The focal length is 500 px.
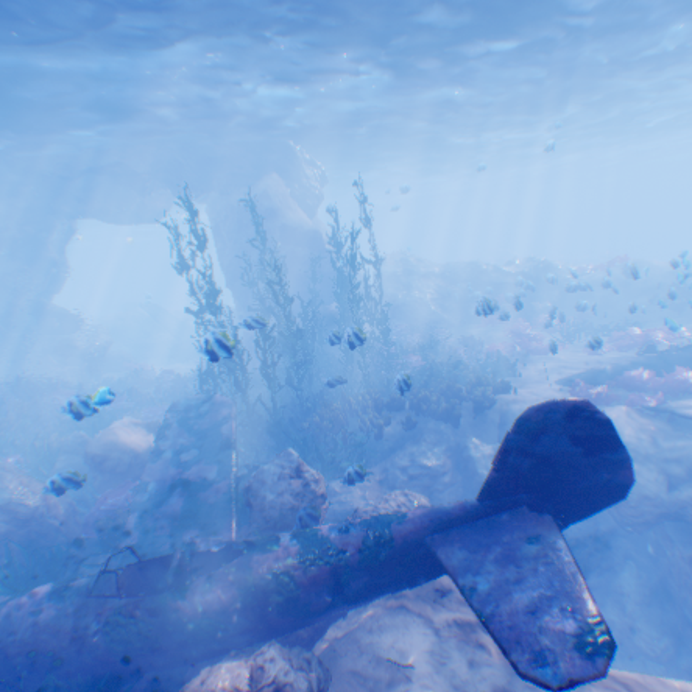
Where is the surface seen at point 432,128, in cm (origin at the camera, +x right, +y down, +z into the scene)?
(537, -1351, 3052)

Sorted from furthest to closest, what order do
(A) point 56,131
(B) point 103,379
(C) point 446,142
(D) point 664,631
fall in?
(C) point 446,142
(B) point 103,379
(A) point 56,131
(D) point 664,631

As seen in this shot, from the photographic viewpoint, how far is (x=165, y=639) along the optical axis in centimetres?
703

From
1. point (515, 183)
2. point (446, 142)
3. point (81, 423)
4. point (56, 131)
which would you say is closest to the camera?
point (81, 423)

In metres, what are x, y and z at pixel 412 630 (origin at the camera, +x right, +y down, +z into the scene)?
(0.87, 3.73, 6.68)

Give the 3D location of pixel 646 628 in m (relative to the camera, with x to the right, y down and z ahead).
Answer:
(7.58, 7.12, 12.78)

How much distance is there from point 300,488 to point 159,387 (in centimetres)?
1778

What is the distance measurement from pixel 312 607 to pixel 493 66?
2158cm

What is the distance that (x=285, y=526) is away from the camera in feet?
28.3

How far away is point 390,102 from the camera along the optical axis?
939 inches

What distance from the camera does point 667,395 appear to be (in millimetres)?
16237

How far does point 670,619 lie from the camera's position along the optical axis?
1313cm

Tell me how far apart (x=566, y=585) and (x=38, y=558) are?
10163 mm

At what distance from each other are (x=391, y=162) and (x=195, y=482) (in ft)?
117

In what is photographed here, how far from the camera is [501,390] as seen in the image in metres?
17.1

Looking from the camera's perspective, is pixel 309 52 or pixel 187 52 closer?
pixel 187 52

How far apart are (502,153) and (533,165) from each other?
13553 millimetres

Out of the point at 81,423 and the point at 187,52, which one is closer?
the point at 187,52

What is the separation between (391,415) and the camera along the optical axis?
1571 centimetres

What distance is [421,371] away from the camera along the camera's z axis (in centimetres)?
1920

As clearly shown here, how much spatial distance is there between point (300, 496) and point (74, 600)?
365 cm

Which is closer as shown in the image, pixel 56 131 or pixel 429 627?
pixel 429 627

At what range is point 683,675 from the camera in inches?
491
